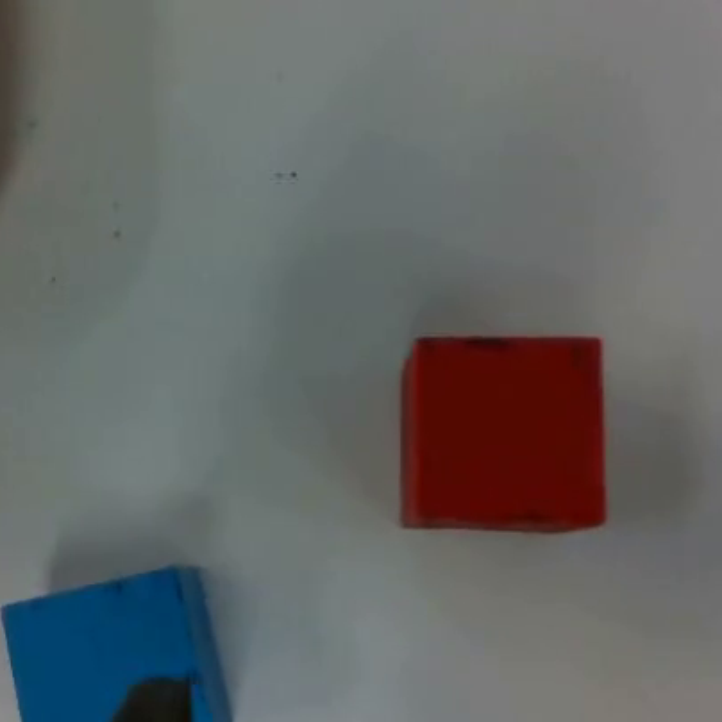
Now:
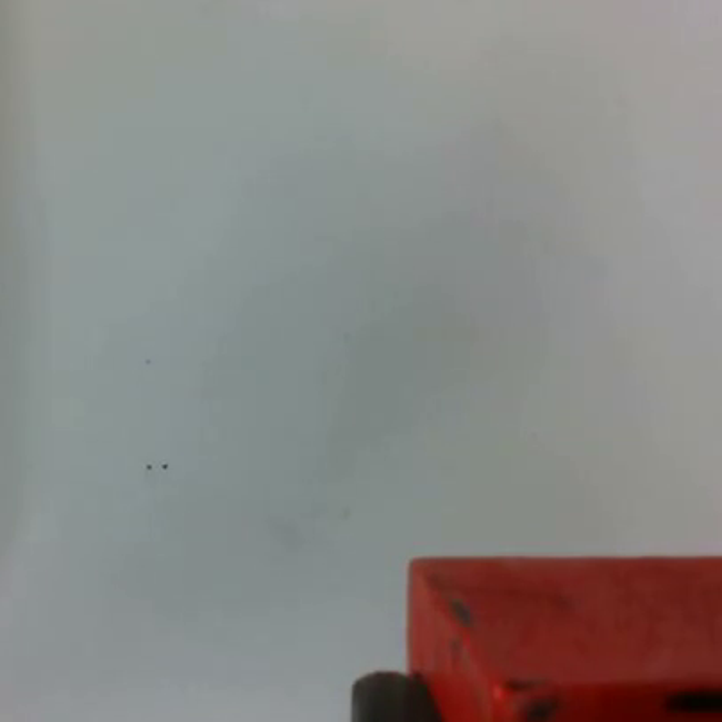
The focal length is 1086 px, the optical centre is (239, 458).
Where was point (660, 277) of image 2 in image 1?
out of view
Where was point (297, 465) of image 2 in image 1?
[422, 175]
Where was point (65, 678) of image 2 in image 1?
[196, 365]
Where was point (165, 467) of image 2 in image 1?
[294, 176]
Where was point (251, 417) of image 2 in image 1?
[379, 128]
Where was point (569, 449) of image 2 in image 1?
[692, 165]
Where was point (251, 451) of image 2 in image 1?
[378, 161]
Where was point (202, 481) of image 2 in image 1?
[330, 189]
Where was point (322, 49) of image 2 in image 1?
out of view
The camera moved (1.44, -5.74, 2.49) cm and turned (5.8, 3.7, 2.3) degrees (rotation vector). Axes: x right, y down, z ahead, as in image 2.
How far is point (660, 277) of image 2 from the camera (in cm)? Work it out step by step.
In image 1: out of view, so can't triangulate
Depth ≈ 33.9 cm
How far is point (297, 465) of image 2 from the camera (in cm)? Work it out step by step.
In image 1: (422, 175)
Lens distortion: small
With the camera's turn undone = (422, 175) rotated by (-5.8, -3.7, -2.3) degrees = (338, 286)
Disparity in y = 286 - 465 = -179 px
Pixels from centre = 286 - 458 = -172 px
Depth = (focal length · move down - pixels from centre · move ahead) / disparity = (1086 · (-5.74) - (-172) · 2.49) / (-179) = (-6233.64 - (-428.28)) / (-179) = -5805.36 / (-179) = 32.4 cm
